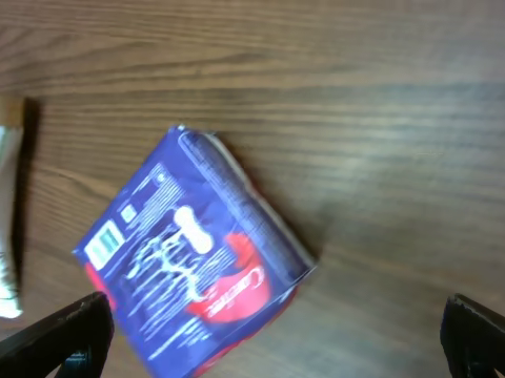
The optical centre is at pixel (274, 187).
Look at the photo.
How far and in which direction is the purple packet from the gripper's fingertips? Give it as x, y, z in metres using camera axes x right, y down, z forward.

-0.047, 0.004, 0.100

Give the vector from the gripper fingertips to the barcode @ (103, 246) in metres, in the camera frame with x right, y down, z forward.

-0.111, 0.004, 0.126

